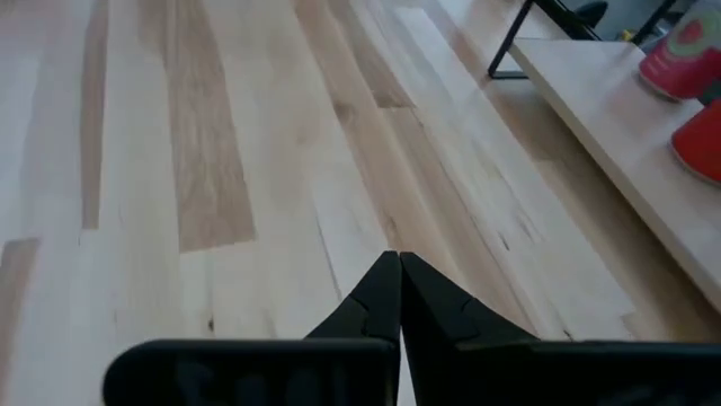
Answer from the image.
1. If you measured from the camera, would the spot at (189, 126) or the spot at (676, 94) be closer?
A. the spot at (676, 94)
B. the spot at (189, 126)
B
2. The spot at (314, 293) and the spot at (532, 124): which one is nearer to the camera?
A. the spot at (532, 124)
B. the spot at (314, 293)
B
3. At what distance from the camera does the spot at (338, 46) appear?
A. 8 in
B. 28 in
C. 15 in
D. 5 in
C
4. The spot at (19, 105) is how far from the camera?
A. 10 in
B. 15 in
A
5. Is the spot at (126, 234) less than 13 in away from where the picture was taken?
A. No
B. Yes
B
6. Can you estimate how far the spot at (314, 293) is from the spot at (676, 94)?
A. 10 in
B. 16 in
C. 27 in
B
